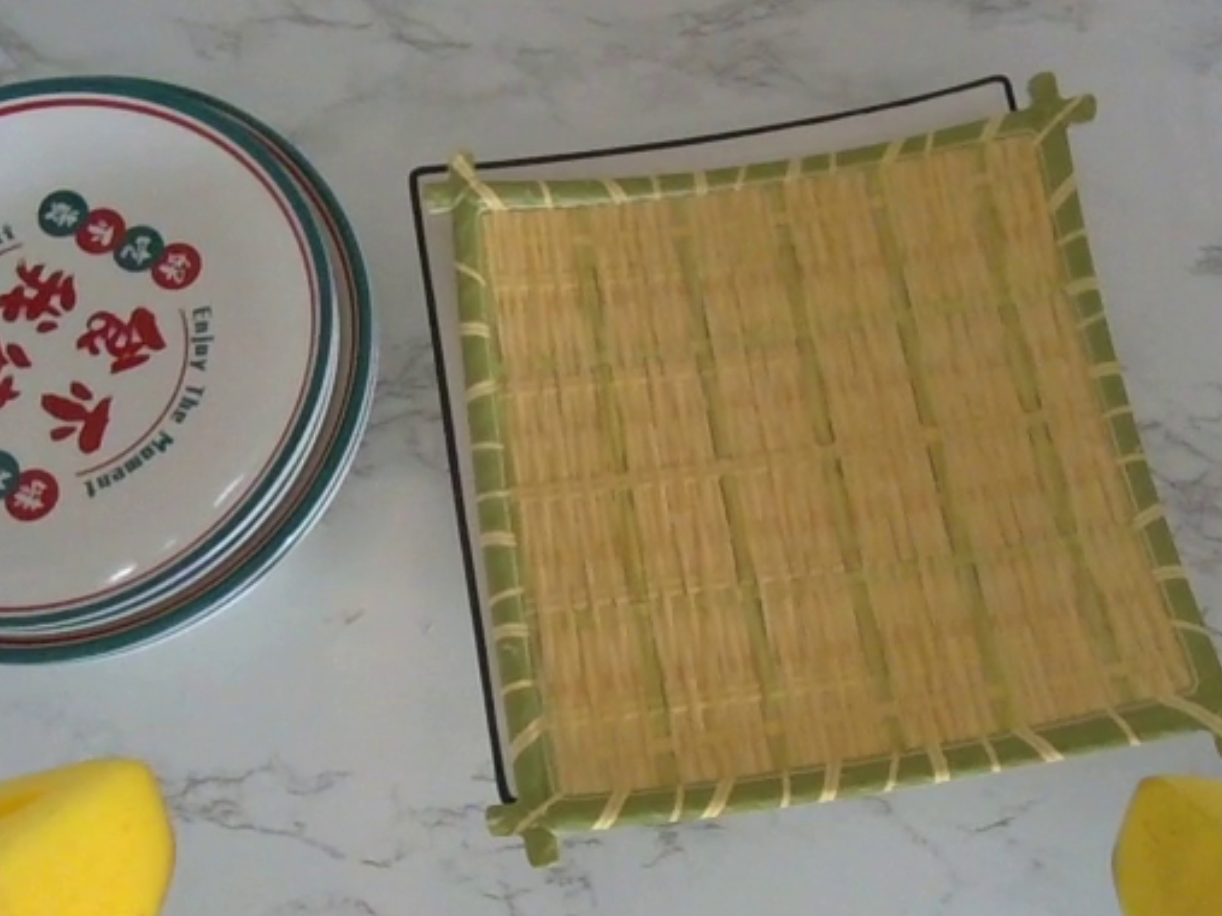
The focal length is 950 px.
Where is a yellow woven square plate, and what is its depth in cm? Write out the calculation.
Pixel: (832, 459)
Edges: (461, 518), (1131, 413)
Size in pixels = √((1131 - 461)² + (518 - 413)²) = 678 px
Physical size ≈ 21.9 cm
Distance from the camera = focal length · physical size / size in pixels = 950 · 21.9 / 678 = 30.7 cm
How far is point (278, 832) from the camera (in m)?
0.298
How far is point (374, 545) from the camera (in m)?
0.318
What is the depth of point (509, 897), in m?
0.294
